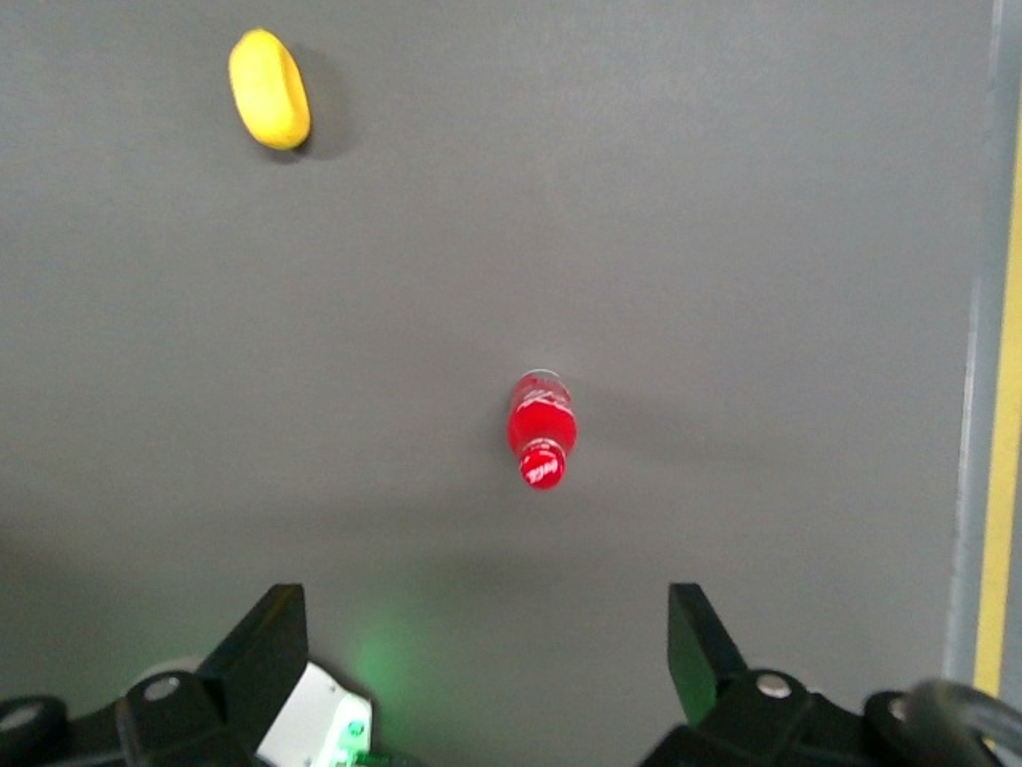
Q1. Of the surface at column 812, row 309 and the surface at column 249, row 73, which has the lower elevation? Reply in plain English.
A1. The surface at column 812, row 309 is lower.

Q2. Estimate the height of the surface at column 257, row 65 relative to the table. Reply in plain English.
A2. It's 0.048 metres up.

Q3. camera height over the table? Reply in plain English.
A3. The camera is at 0.548 metres.

